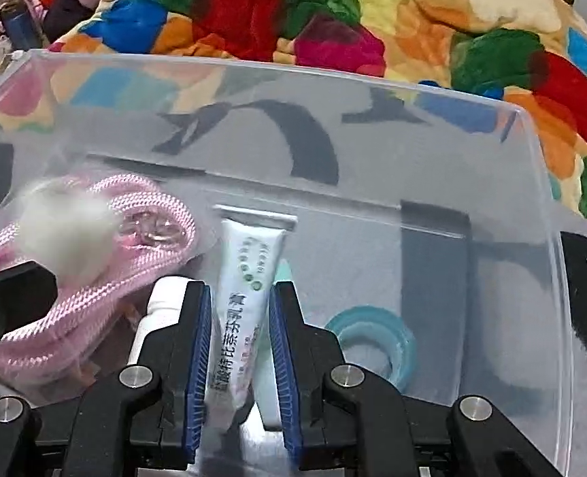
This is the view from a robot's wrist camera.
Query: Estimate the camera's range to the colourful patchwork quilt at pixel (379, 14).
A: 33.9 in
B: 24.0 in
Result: B
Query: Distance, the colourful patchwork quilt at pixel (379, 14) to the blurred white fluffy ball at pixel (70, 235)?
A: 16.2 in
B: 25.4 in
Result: B
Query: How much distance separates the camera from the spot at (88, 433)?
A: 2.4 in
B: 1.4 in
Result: A
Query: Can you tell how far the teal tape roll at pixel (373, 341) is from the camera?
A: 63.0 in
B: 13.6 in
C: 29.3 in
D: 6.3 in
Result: D
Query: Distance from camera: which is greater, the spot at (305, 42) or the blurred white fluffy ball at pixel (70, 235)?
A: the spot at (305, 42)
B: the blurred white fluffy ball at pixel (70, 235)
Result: A
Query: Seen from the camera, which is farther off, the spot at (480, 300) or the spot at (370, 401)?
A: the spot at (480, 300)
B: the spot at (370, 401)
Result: A
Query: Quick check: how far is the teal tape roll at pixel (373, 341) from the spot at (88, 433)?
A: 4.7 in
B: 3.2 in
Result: A
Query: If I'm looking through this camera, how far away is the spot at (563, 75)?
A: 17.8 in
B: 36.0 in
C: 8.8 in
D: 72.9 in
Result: A
